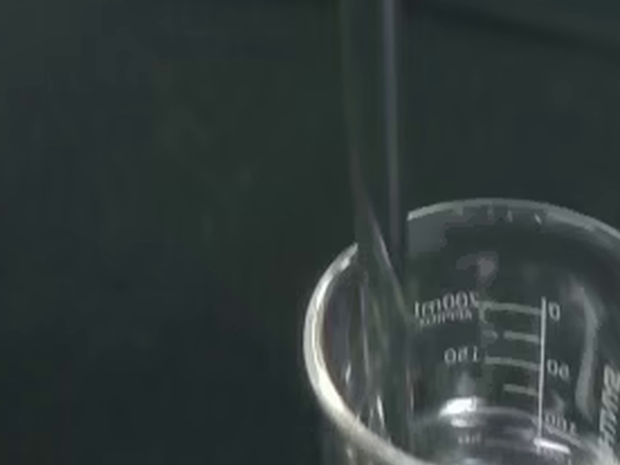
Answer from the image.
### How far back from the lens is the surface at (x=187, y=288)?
Roughly 39.3 centimeters

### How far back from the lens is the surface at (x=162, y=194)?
Roughly 42.2 centimeters

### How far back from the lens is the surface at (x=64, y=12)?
Roughly 49.5 centimeters

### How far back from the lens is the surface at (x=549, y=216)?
Roughly 26.7 centimeters

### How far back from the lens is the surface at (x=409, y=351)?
Roughly 28.4 centimeters

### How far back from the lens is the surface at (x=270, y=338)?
Roughly 37.7 centimeters

